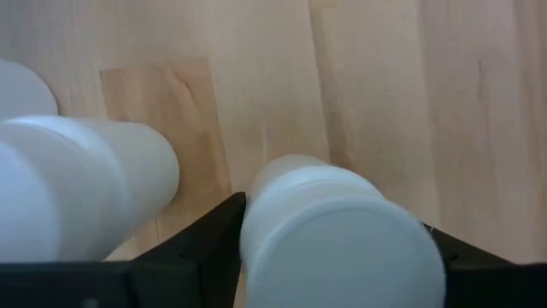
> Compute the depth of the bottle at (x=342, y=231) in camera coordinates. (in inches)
2.1
